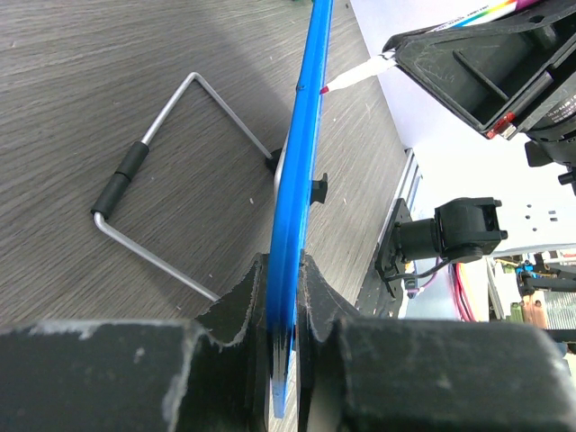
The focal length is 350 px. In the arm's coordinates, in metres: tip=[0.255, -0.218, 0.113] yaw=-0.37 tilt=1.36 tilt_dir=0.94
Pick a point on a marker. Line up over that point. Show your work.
Marker: at (490, 13)
Where the gripper would land: (145, 286)
Gap right in the picture: about 0.091 m
Gap up in the picture: about 0.162 m
Picture right, in the arm's axes = (cos(yaw), sin(yaw)) = (cos(-0.37), sin(-0.37)) = (0.932, -0.362)
Picture up, in the arm's axes = (-sin(yaw), cos(yaw)) = (0.362, 0.932)
Move = gap right * picture right + gap up * picture up = 0.091 * (0.932, -0.362) + 0.162 * (0.362, 0.932) = (0.143, 0.118) m
Target = tip + move = (0.255, -0.218) + (0.143, 0.118) = (0.398, -0.100) m
Distance to move = sqrt(0.143^2 + 0.118^2) = 0.185 m
Lined up to begin with (within 0.02 m)? 0.185 >= 0.02, so no
